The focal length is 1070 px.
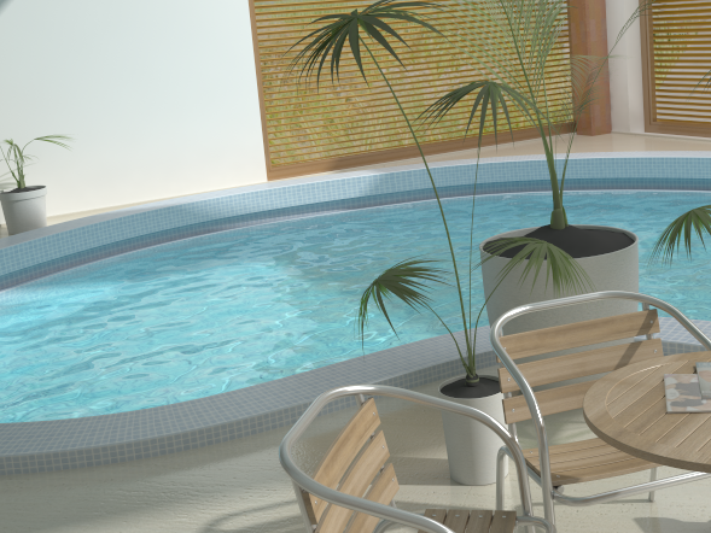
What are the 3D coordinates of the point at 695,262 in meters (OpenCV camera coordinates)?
(2.39, -0.03, 7.39)

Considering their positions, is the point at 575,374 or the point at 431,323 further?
the point at 431,323

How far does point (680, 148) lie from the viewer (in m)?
10.9

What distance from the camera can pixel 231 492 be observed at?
3.93 metres

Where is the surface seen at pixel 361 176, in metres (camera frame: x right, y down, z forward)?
(0.06, -0.88, 10.49)

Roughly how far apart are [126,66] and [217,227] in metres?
1.76

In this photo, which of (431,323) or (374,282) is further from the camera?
(431,323)

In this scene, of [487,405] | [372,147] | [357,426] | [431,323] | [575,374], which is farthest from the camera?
[372,147]

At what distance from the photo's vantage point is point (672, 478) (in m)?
2.87

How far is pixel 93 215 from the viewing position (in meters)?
9.62

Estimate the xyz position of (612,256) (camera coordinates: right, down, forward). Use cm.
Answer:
(101, -4, 415)

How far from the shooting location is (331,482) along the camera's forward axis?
7.99 feet

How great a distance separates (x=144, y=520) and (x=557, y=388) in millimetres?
1527

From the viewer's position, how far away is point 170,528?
146 inches

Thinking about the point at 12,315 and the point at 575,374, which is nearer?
the point at 575,374

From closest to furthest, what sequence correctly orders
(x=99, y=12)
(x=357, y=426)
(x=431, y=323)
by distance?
(x=357, y=426) → (x=431, y=323) → (x=99, y=12)

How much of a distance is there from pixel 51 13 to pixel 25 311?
330cm

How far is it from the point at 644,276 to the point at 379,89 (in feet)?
38.1

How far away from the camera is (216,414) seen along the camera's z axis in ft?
14.7

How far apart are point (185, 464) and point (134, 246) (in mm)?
5694

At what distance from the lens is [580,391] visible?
3232mm

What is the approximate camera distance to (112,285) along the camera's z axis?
8.41 metres

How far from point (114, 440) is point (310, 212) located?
249 inches
